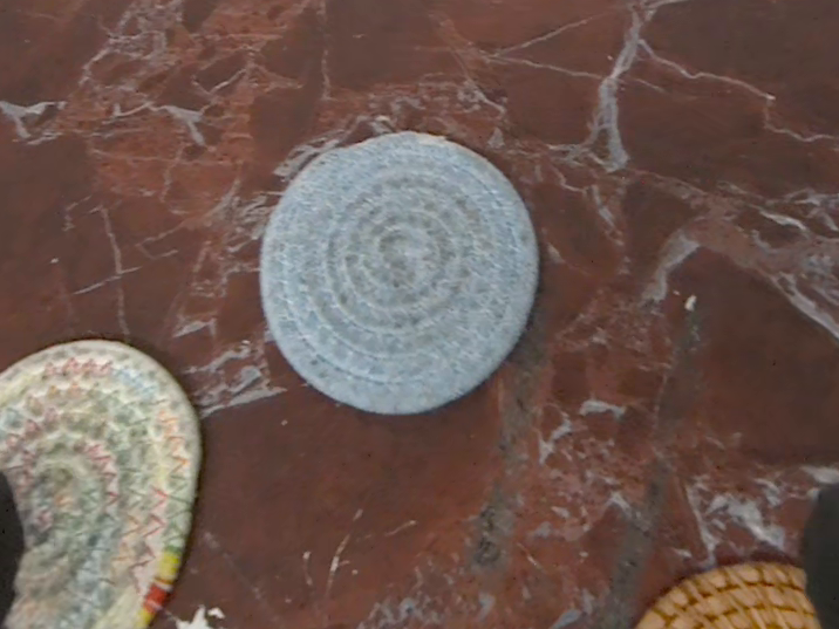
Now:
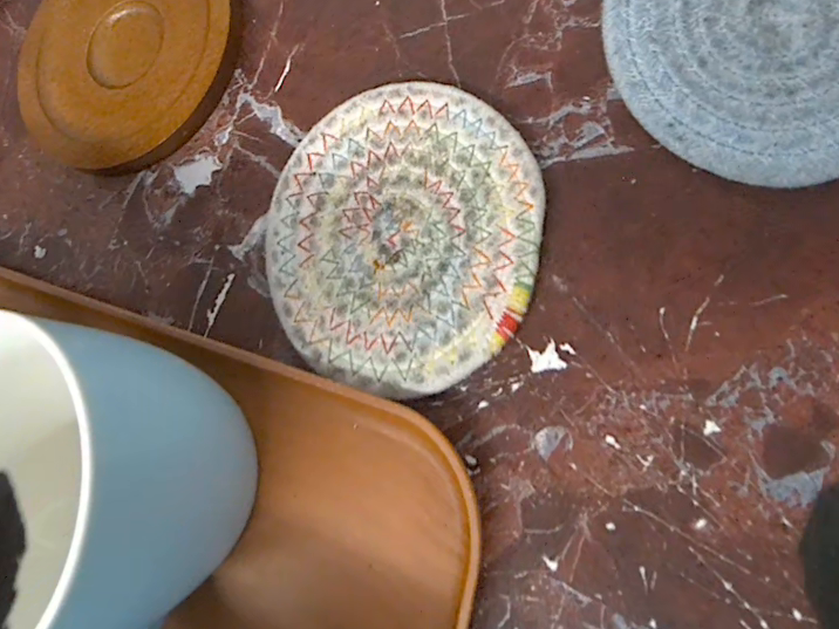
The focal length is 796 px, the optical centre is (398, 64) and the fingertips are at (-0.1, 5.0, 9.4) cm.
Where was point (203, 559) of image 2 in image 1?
out of view
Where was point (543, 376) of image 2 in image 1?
out of view
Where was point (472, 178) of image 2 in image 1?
[129, 438]
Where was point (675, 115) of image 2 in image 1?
[319, 352]
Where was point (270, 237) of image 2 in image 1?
out of view
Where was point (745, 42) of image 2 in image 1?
[378, 278]
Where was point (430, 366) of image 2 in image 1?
out of view
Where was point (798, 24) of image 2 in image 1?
[421, 257]
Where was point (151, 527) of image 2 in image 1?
out of view
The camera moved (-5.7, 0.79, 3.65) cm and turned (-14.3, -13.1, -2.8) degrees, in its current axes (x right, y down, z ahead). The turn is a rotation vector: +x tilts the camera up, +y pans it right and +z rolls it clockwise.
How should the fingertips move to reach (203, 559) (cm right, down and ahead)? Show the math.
Same point in image 1: out of view, so can't triangulate
Depth ≈ 23.9 cm
Right of the camera ≈ -5.9 cm
Down from the camera ≈ 13.9 cm
From the fingertips = (right, down, depth) - fingertips = (-5.9, 13.9, 23.9) - (-0.1, 5.0, 9.4) = (-5.8, 8.9, 14.5) cm
Would the fingertips close on that exact spot? no
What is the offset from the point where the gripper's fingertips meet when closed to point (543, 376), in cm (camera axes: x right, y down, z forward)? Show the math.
Same point in image 1: out of view, so can't triangulate
Depth ≈ 25.9 cm
Right of the camera ≈ 4.7 cm
Down from the camera ≈ 9.5 cm
From the fingertips = (right, down, depth) - fingertips = (4.7, 9.5, 25.9) - (-0.1, 5.0, 9.4) = (4.8, 4.5, 16.5) cm
Would the fingertips close on that exact spot? no
